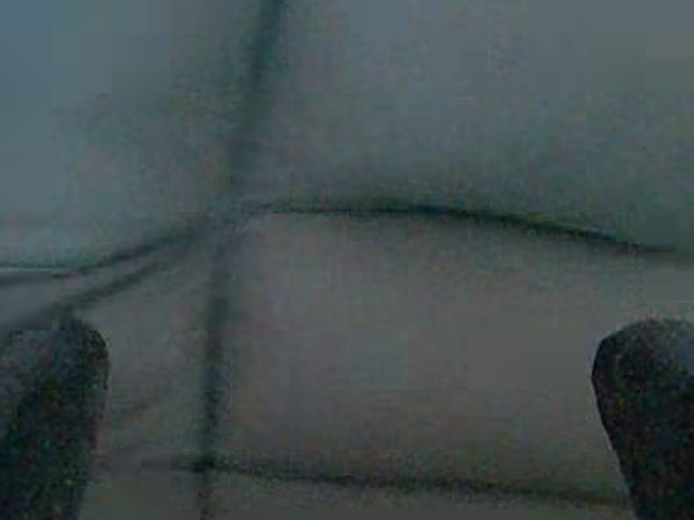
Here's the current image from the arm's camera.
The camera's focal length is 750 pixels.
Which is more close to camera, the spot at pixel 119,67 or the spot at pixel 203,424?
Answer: The spot at pixel 119,67.
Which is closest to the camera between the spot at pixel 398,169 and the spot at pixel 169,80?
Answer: The spot at pixel 169,80.
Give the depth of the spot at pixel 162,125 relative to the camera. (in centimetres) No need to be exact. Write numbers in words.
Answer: Fifty-two centimetres.
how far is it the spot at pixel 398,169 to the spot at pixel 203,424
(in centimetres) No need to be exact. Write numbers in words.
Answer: Twenty-five centimetres.
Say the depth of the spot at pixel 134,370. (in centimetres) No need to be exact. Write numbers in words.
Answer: Fifty-three centimetres.
